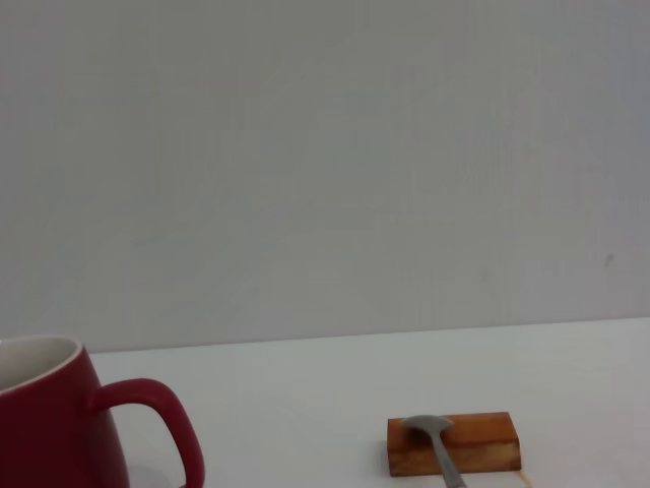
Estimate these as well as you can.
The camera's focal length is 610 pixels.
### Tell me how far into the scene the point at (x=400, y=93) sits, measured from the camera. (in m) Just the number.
0.449

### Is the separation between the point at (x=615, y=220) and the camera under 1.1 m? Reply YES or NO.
YES

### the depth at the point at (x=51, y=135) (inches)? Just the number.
18.8

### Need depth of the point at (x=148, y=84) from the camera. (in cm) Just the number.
46.2

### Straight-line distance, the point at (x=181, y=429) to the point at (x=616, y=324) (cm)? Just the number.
34.9

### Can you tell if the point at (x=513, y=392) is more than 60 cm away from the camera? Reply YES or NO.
NO

